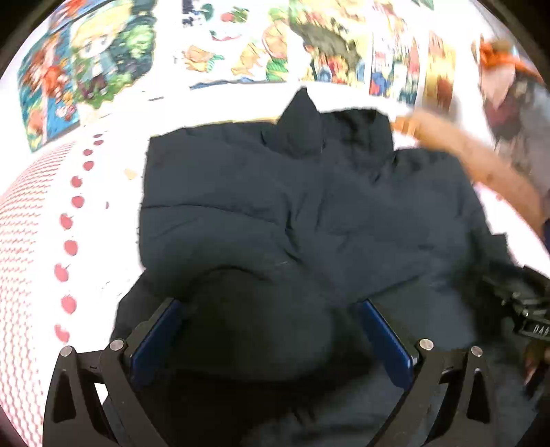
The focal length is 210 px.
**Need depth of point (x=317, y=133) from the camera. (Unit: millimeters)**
That's 274 millimeters.

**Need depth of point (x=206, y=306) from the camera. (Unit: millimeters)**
That's 125 millimeters.

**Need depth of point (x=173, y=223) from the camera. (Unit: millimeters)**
That's 150 millimeters.

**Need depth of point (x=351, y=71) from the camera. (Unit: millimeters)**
That's 456 millimeters.

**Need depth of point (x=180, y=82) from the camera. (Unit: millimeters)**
That's 376 millimeters.

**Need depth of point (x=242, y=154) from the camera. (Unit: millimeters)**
That's 210 millimeters.

